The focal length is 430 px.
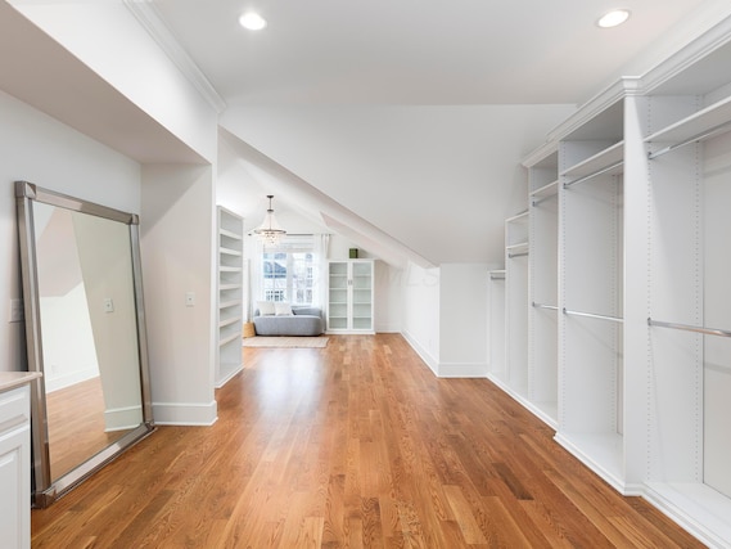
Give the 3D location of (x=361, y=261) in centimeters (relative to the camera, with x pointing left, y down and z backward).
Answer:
(9, -27, -910)

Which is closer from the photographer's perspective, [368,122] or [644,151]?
[644,151]

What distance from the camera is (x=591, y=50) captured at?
2.70 metres

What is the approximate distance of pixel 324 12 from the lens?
7.46ft

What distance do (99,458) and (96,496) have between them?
0.40 m

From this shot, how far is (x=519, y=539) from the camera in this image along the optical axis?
191 centimetres

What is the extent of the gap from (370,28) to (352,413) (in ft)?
9.43

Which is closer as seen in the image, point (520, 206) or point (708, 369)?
point (708, 369)

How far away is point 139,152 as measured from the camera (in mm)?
3037

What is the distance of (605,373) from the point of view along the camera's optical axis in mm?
3043

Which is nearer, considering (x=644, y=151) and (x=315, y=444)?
(x=644, y=151)

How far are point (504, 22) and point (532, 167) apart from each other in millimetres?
1613

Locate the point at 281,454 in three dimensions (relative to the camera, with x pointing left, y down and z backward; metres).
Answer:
(0.55, 1.19, -2.81)

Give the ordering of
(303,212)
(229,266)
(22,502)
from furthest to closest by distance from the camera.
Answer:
(303,212) > (229,266) > (22,502)

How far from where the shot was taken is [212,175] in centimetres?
342

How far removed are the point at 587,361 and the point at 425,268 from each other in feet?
10.2

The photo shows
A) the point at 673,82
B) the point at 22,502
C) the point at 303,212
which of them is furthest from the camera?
the point at 303,212

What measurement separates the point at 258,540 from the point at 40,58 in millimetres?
2299

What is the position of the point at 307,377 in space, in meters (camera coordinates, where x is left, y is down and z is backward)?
(0.68, 1.21, -5.01)

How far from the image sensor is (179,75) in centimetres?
279

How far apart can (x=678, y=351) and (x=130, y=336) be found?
3.52 m

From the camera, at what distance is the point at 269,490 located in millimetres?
2328

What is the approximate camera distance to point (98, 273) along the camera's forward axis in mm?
2819
